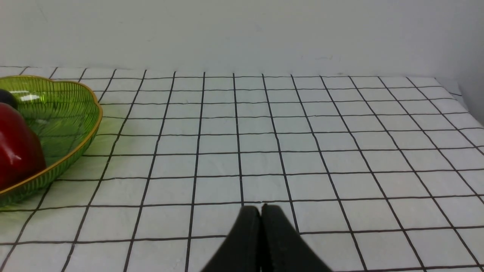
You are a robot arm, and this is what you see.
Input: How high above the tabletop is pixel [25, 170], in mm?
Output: Its height is 32 mm.
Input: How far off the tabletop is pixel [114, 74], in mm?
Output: It's 0 mm up.
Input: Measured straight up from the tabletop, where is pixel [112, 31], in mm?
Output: It's 61 mm up.
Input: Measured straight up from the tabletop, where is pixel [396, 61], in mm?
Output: It's 26 mm up.
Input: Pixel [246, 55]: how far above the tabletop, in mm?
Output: It's 28 mm up.
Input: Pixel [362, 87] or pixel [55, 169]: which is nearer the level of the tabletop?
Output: It's pixel [362, 87].
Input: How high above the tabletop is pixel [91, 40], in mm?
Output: It's 46 mm up.
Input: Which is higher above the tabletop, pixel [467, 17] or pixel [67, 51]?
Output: Pixel [467, 17] is higher.
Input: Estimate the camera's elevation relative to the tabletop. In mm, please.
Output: It's 236 mm up.
